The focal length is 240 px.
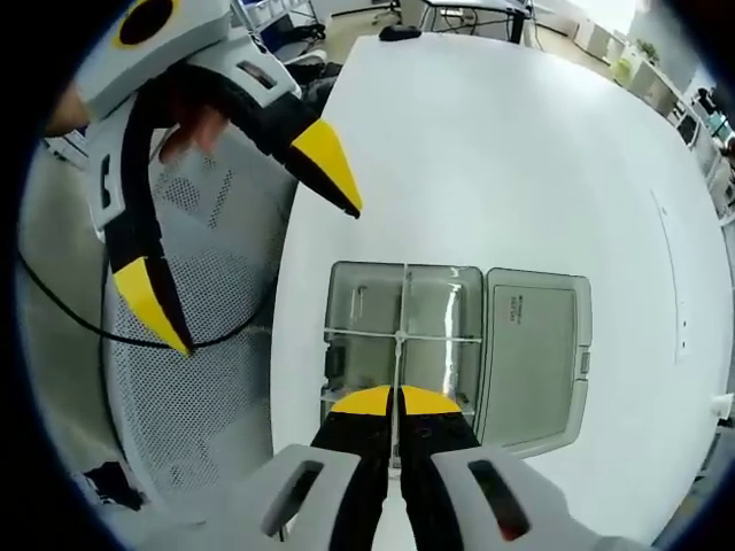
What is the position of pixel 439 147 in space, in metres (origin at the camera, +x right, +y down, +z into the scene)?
(0.065, -0.158, 0.254)

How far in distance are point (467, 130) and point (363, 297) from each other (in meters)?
0.25

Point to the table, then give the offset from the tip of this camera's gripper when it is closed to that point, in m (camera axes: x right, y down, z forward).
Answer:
(494, 149), offset (0.122, -0.215, 0.117)

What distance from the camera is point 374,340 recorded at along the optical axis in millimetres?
215

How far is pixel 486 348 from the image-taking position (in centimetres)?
16.7

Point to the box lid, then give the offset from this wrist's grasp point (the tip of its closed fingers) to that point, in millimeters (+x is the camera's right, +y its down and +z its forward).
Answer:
(535,350), offset (118, 5, 46)

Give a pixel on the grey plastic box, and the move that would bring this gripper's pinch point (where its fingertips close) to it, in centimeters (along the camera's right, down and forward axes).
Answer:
(405, 344), offset (0.7, 0.2, 8.3)

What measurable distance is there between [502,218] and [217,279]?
12.06 inches

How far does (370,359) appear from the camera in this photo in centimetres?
21.2

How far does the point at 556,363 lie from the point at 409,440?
18.0cm

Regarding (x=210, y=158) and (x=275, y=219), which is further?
(x=275, y=219)

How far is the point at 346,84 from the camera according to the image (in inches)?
12.23

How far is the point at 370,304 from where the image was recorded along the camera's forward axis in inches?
8.80

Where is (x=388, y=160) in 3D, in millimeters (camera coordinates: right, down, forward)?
(4, -140, 258)

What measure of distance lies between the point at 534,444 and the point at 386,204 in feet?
0.92

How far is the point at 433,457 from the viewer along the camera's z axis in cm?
5.4

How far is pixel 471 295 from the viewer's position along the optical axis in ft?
0.65

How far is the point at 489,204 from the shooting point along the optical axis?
230 millimetres

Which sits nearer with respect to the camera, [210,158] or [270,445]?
[210,158]

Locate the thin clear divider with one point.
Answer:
(397, 373)

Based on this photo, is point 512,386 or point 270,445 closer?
point 512,386
